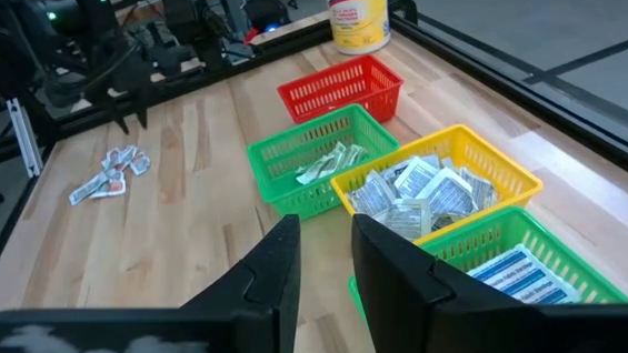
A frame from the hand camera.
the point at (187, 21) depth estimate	25.1 in
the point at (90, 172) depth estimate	22.7 in
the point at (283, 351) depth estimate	2.8 in
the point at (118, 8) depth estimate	57.3 in
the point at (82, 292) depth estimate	15.5 in
